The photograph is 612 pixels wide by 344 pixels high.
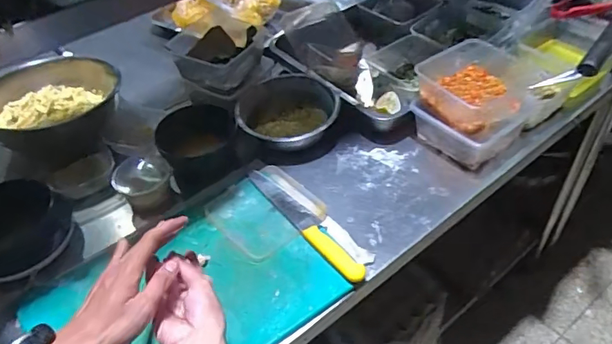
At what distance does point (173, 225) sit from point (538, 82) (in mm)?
786

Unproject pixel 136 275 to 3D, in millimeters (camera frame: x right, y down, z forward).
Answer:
(-173, 106, 500)

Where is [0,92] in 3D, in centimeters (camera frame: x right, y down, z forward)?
(-60.5, -15.8, 96.7)

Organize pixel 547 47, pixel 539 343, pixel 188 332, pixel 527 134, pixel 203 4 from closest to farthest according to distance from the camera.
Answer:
pixel 188 332 → pixel 527 134 → pixel 547 47 → pixel 203 4 → pixel 539 343

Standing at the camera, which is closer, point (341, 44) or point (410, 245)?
point (410, 245)

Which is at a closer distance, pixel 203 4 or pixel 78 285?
pixel 78 285

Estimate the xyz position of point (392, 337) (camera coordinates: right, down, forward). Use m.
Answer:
(0.224, 0.426, 1.257)

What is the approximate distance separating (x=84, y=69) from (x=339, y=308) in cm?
76.2

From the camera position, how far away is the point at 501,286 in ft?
5.18

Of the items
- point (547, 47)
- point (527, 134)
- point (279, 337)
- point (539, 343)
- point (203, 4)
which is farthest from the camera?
point (539, 343)

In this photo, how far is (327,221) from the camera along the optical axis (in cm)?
80.2

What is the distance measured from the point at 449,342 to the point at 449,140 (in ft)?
2.74

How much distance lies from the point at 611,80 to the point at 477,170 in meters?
0.43

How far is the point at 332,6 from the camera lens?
114.5 centimetres

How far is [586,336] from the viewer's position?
4.726 ft

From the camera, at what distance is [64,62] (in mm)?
1033

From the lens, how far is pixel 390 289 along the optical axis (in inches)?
54.79

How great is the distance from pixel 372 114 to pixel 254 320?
45.2cm

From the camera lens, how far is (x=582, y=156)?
51.64 inches

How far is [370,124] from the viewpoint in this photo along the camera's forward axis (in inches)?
36.96

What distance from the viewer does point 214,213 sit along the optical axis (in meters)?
0.81

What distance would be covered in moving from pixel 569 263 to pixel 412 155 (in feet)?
3.44

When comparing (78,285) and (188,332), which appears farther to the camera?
(78,285)
